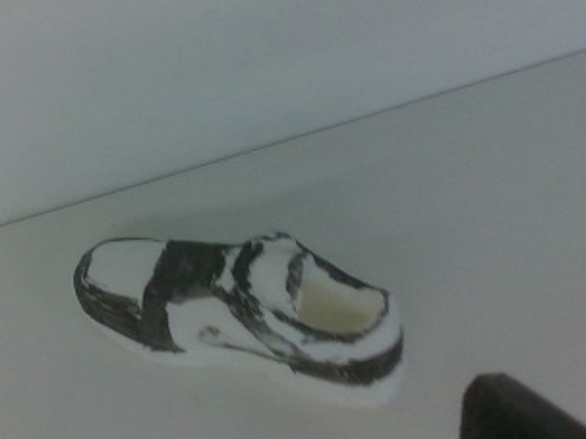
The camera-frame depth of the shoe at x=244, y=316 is 15.7 in.
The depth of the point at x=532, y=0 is 21.2 in.
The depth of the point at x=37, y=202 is 19.4 in.
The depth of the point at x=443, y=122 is 21.8 in.
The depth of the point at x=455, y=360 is 17.5 in.
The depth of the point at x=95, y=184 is 19.8 in.
